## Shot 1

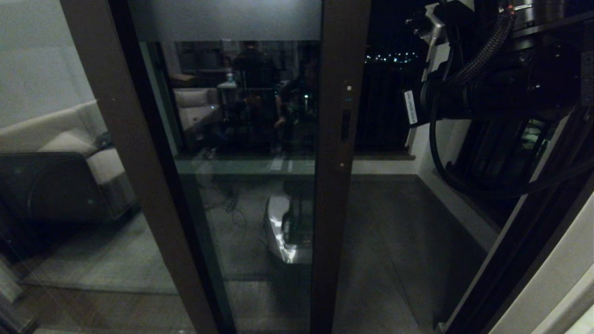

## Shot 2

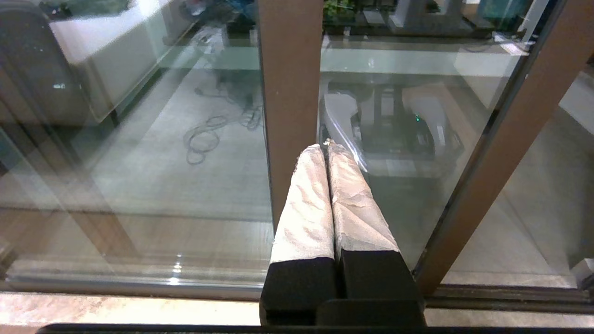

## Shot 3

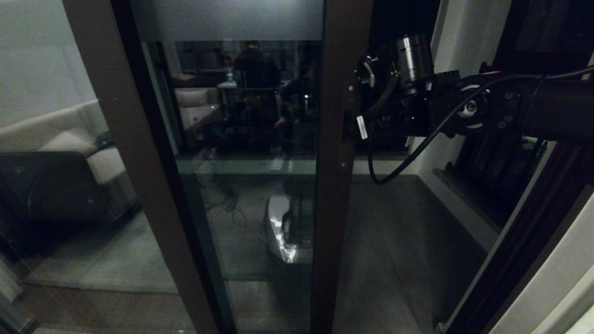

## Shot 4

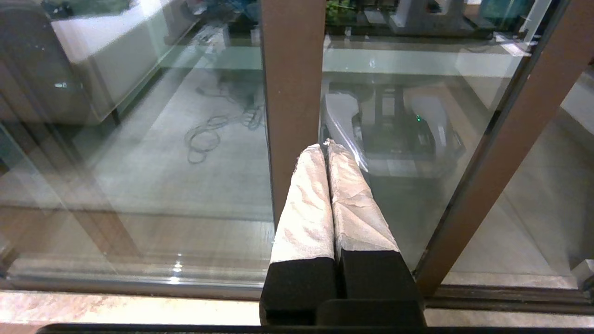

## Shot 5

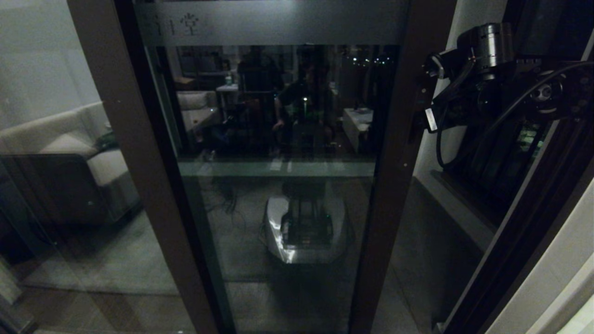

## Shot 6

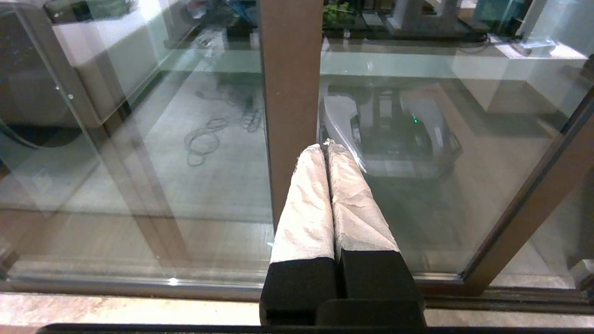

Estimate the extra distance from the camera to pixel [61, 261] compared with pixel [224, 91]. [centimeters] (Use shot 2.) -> About 46.8 cm
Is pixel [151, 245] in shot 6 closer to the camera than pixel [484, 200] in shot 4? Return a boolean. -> False
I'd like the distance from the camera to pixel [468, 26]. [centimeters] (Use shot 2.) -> About 43.1 cm
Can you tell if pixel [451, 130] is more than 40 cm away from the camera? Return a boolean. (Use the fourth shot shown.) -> True
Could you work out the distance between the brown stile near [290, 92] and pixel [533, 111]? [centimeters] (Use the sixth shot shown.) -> About 44.8 cm
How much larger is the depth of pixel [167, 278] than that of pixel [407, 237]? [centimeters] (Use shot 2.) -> About 17.2 cm
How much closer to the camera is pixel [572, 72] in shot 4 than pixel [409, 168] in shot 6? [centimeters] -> 17.5 cm
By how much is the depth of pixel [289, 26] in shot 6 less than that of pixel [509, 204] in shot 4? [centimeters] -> 35.9 cm
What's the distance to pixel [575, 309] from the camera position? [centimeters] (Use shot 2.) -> About 99.6 cm
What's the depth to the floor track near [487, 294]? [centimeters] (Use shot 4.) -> About 101.7 cm
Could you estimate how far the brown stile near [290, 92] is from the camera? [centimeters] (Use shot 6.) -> About 44.2 cm
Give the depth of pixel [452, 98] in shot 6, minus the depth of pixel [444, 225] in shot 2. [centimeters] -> -25.7 cm
